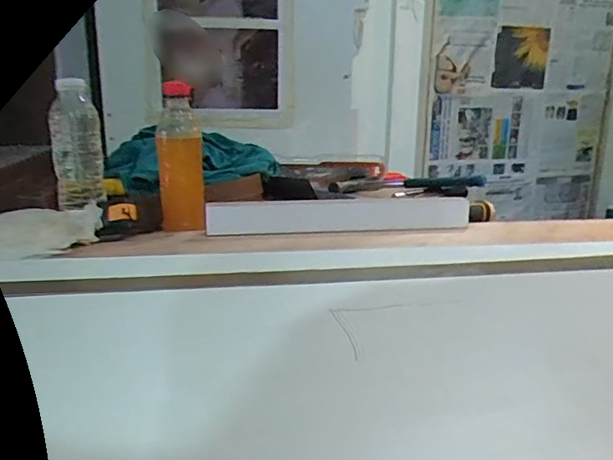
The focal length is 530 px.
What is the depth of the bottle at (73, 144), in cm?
64.4
